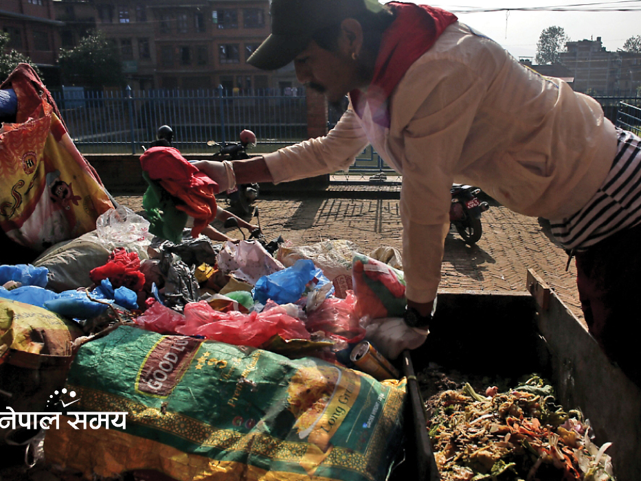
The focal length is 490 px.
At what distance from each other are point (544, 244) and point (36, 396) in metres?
6.40

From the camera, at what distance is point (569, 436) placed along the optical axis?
1802 mm

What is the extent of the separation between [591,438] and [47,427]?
76.6 inches

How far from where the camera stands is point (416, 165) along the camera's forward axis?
144cm

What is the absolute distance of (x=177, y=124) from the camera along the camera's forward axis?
39.5 feet

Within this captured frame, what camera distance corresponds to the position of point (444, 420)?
82.7 inches

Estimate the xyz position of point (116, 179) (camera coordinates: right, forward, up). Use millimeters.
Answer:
(-4528, 11208, 1370)

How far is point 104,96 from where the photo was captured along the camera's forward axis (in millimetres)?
12870

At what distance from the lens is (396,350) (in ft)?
6.66

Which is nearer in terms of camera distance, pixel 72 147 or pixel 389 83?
pixel 389 83

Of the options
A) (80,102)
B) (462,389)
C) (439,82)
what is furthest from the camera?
(80,102)

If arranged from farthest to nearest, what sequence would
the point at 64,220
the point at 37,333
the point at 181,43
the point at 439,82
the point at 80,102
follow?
the point at 181,43, the point at 80,102, the point at 64,220, the point at 37,333, the point at 439,82

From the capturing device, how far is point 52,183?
360 centimetres

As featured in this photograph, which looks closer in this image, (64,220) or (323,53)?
(323,53)

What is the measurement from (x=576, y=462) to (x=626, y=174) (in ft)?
3.44

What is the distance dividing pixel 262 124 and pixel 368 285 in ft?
34.9

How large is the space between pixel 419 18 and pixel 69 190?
306 centimetres

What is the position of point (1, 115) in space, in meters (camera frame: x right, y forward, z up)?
(-2.13, 3.41, 0.84)

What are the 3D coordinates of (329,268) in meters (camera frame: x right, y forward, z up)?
(0.06, 2.92, -0.17)

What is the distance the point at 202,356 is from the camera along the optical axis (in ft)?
5.55

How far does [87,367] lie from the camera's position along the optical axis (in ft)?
5.37

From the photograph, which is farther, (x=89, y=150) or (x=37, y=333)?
(x=89, y=150)

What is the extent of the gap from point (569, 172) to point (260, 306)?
57.3 inches
